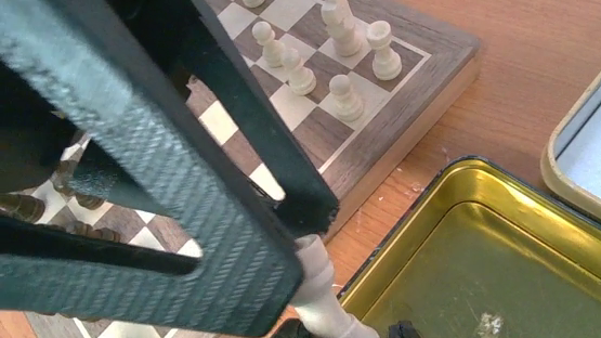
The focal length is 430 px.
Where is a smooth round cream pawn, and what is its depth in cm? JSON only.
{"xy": [379, 35], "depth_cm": 21.7}
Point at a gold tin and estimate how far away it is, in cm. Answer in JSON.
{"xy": [557, 324], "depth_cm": 18.9}
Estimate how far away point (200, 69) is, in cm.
11.1
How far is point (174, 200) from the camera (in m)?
0.060
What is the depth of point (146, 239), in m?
0.240
